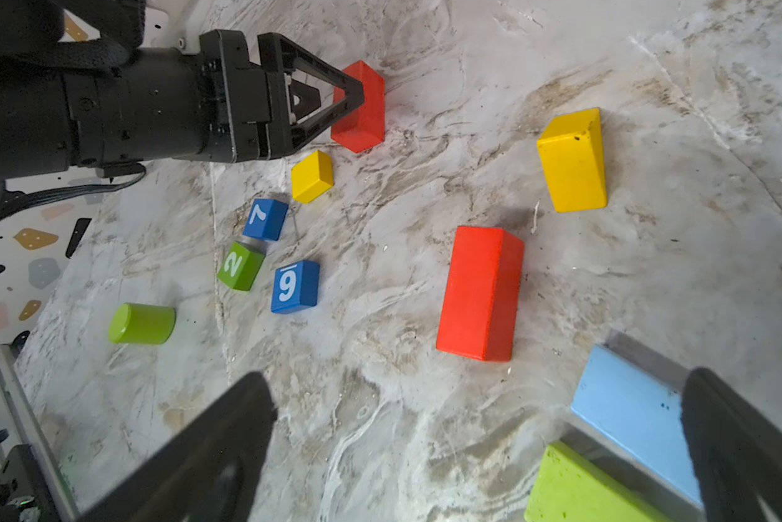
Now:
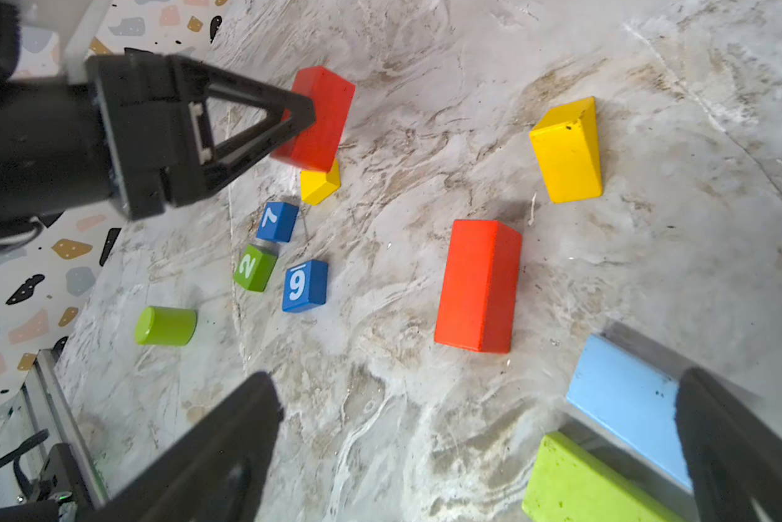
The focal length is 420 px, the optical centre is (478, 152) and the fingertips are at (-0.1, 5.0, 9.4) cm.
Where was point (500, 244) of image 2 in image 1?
[505, 252]
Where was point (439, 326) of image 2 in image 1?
[441, 333]
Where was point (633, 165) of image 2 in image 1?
[638, 178]
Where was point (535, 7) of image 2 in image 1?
[539, 14]
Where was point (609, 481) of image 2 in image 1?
[612, 492]
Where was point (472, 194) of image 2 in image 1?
[473, 200]
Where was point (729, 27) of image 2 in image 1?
[735, 47]
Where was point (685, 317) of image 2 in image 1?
[689, 330]
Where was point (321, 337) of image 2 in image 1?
[311, 339]
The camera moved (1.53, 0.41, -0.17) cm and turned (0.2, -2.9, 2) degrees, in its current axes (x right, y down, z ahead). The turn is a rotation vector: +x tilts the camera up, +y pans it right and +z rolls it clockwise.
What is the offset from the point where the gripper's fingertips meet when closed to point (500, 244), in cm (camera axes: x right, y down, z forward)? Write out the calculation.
Match in image 1: (505, 252)
Lens distortion: small
Without the rotation = (505, 252) rotated by (-0.2, 2.9, -2) degrees = (530, 253)
Disparity in x = 530 - 500 = 30 px
Pixels from centre = 530 - 478 = 52 px
Depth = (focal length * move right - pixels from centre * move ahead) / disparity = (420 * 1.53 - 52 * (-0.17)) / 30 = (642.6 - (-8.84)) / 30 = 651.44 / 30 = 21.7 cm
Right of the camera ~ 1.2 cm
Down from the camera ~ 4.4 cm
From the fingertips = (right, down, depth) - fingertips = (1.2, 4.4, 21.7) - (-0.1, 5.0, 9.4) = (1.3, -0.6, 12.3) cm
If I closed now, would that point be between the fingertips? no
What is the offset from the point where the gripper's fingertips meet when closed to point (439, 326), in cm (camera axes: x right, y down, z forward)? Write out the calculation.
Match in image 1: (441, 333)
Lens distortion: small
Without the rotation = (441, 333) rotated by (-0.2, 2.9, -2) degrees = (469, 335)
Disparity in x = 469 - 439 = 30 px
Pixels from centre = 469 - 478 = -9 px
Depth = (focal length * move right - pixels from centre * move ahead) / disparity = (420 * 1.53 - (-9) * (-0.17)) / 30 = (642.6 - 1.53) / 30 = 641.07 / 30 = 21.4 cm
Right of the camera ~ -2.0 cm
Down from the camera ~ 8.3 cm
From the fingertips = (right, down, depth) - fingertips = (-2.0, 8.3, 21.4) - (-0.1, 5.0, 9.4) = (-1.9, 3.3, 12.0) cm
If I closed now, would that point be between the fingertips? no
